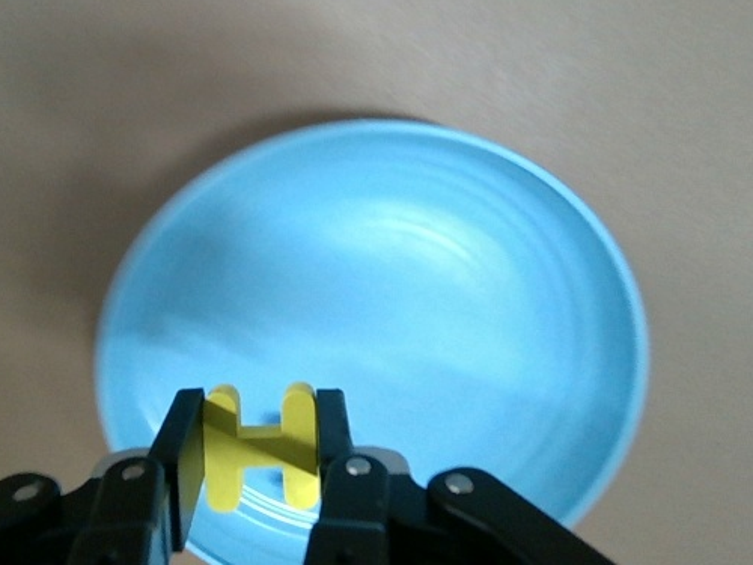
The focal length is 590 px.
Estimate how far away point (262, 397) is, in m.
0.23
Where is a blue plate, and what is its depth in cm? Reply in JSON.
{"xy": [401, 264], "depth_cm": 21.9}
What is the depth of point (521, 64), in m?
0.20
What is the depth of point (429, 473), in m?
0.24
